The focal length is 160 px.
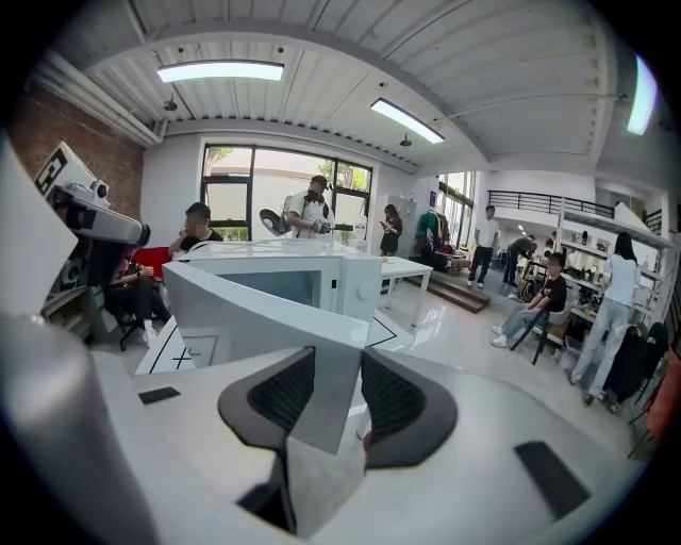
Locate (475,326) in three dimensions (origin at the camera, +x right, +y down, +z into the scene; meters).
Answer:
(1.994, 0.827, 1.894)

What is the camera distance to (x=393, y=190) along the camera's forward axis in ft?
11.87

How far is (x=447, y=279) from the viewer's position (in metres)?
3.19

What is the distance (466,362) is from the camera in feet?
4.32

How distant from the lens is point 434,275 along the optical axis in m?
3.47

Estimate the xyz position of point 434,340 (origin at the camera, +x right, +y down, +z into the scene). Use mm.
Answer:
(1153, 850, 1705)

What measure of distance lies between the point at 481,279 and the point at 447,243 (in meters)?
1.89

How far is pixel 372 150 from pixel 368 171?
0.57m

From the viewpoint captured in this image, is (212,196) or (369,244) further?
(369,244)

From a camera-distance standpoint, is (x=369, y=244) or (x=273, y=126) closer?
(x=273, y=126)

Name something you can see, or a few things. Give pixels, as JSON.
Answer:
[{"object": "white microwave", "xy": [287, 270]}]

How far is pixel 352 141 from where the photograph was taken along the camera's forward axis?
2.77 m

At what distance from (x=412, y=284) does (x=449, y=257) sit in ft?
4.25

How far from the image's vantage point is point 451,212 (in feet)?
14.77

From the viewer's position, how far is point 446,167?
2.88 meters

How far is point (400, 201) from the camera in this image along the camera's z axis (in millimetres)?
3299

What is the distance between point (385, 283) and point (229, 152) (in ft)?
12.80
